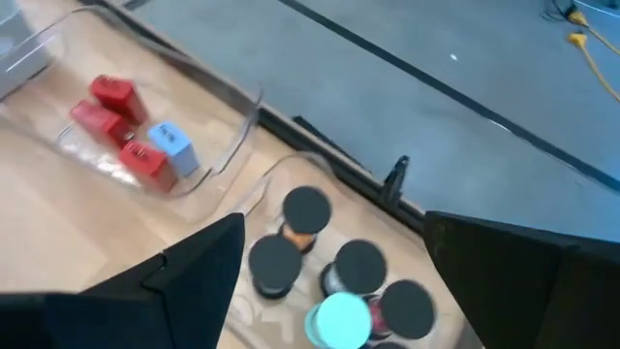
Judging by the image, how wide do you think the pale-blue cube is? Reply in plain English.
For the pale-blue cube, the width is 0.029 m.
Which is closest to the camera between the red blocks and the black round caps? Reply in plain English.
Of the black round caps and the red blocks, the one nearer the lens is the black round caps.
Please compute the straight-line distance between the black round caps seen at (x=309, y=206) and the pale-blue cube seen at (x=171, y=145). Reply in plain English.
From the black round caps to the pale-blue cube it is 0.176 m.
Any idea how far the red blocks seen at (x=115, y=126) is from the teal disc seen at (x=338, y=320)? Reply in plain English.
The Euclidean distance from the red blocks to the teal disc measures 0.330 m.
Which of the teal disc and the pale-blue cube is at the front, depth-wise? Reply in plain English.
Weighing the teal disc against the pale-blue cube for camera distance, the nearer is the teal disc.
